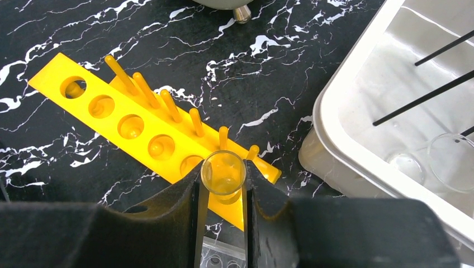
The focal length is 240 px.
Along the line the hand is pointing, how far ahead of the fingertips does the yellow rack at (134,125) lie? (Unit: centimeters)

5.8

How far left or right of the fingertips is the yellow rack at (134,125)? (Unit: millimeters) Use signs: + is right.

-79

